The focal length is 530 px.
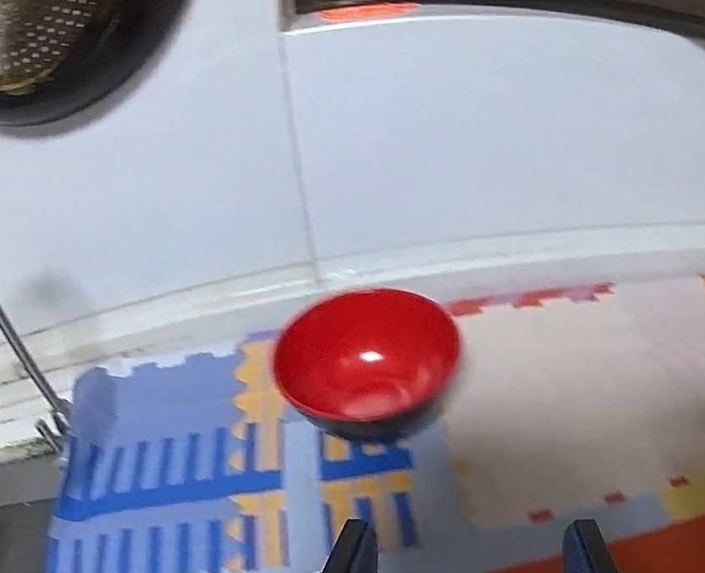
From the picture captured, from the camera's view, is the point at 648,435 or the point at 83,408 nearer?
the point at 648,435

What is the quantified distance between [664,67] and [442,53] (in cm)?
17.8

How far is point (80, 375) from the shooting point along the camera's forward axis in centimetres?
40.7

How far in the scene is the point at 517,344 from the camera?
390 millimetres

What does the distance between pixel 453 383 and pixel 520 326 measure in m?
0.080

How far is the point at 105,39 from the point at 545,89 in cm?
30.4

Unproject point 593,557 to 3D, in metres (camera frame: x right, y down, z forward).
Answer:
(0.046, 0.052, 0.083)

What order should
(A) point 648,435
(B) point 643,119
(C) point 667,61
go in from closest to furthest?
(A) point 648,435 → (C) point 667,61 → (B) point 643,119

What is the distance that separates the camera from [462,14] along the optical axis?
1.071ft

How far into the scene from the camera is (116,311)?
430 millimetres

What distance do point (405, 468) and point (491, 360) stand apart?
0.114m

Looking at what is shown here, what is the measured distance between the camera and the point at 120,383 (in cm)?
41.8

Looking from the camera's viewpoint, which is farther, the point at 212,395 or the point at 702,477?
the point at 212,395

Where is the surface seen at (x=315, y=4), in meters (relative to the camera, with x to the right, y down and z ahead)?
(-0.039, -0.221, 0.369)

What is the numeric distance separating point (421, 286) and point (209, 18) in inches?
10.61

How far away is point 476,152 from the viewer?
382mm

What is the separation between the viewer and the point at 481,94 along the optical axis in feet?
1.170

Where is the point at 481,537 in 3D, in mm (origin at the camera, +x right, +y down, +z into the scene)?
(71, 144, 270)

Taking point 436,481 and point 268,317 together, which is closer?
point 436,481

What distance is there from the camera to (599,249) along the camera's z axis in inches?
16.80

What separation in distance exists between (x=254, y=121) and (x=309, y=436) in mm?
224

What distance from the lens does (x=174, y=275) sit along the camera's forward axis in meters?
0.419

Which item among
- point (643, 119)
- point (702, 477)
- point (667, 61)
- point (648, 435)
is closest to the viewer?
point (702, 477)
